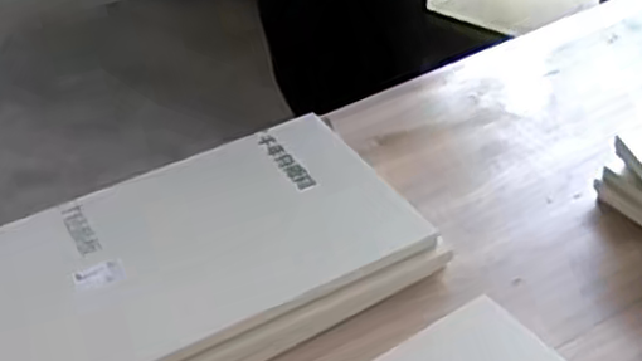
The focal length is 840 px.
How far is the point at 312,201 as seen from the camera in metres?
1.07

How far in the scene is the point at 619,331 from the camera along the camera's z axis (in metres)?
0.92

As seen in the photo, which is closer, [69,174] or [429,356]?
[429,356]

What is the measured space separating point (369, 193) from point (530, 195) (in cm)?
25.0

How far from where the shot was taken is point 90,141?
2516mm

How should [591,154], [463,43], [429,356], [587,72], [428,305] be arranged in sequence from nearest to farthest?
[429,356] < [428,305] < [591,154] < [587,72] < [463,43]

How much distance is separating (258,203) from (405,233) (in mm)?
196

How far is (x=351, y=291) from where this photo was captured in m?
0.99

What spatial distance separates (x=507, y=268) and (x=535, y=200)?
15.4cm

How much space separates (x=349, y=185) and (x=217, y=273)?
0.682ft

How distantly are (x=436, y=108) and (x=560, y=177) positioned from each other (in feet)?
0.79

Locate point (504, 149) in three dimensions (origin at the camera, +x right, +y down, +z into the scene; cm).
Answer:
(27.2, -4.7, 123.7)

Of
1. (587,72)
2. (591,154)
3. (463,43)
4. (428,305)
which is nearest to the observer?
(428,305)

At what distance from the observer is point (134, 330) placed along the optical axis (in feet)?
3.14

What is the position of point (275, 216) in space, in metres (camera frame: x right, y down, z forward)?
(-0.058, 0.046, 1.063)

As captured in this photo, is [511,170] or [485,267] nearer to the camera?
[485,267]

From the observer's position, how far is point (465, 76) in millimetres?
1387

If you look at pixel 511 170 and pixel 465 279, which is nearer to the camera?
pixel 465 279

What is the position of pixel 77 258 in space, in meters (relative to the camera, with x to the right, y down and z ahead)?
(-0.292, 0.094, 1.016)

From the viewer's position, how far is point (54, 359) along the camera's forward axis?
0.92 m

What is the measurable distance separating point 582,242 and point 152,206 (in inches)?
22.08

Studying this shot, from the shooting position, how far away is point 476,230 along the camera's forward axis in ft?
3.58

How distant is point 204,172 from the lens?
1.15 meters
